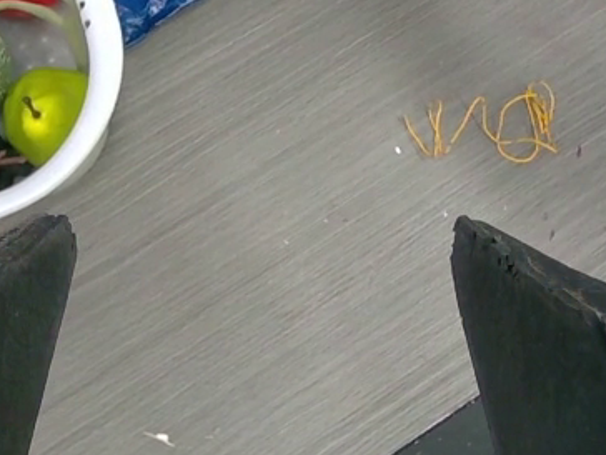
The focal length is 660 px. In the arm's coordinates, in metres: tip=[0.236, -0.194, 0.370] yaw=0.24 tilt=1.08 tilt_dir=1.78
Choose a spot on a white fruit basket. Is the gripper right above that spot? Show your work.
White fruit basket: at (100, 27)
Spot straight below the gripper: (235, 264)
Gap right in the image ≈ -0.079 m
Gap up in the image ≈ 0.125 m
Image right, in the arm's axes = (cos(yaw), sin(yaw)) = (cos(0.24), sin(0.24)) = (0.971, 0.238)
Image up, in the arm's axes = (-sin(yaw), cos(yaw)) = (-0.238, 0.971)
Move = gap right * image right + gap up * image up = -0.079 * (0.971, 0.238) + 0.125 * (-0.238, 0.971) = (-0.106, 0.103) m
New position = tip + move = (0.236, -0.194) + (-0.106, 0.103) = (0.130, -0.091) m
Distance to move = sqrt((-0.106)^2 + 0.103^2) = 0.148 m
Lined up (within 0.02 m)? 0.148 >= 0.02, so no
